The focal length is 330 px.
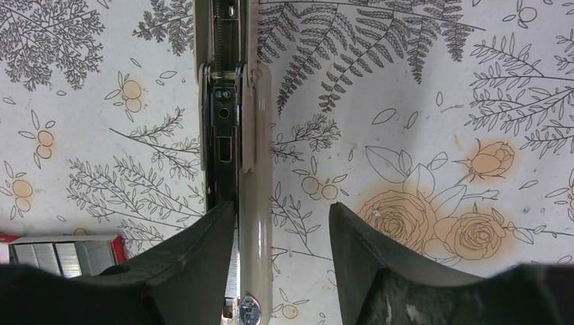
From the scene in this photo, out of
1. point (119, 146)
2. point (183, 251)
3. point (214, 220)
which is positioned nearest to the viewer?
point (183, 251)

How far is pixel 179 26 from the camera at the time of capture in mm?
162

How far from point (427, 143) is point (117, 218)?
0.172m

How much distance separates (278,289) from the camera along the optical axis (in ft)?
0.616

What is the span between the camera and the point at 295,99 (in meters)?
0.164

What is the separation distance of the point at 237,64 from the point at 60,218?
146 mm

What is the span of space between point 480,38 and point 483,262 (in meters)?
0.110

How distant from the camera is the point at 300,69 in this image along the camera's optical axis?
0.527ft

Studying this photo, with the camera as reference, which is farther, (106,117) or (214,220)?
(106,117)

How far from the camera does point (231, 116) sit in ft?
0.465

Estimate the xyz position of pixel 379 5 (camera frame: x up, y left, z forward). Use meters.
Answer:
(0.070, -0.041, 0.151)

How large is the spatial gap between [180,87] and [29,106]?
0.290 feet

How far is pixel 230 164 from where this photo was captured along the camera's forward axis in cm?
14.7

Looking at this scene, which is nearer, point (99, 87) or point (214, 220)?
point (214, 220)

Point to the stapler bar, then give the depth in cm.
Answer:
[250,211], 16.1 cm

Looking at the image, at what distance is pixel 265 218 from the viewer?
0.172m

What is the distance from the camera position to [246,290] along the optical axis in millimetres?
167

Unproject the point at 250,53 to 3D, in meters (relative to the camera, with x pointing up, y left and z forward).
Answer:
(0.046, 0.016, 0.143)
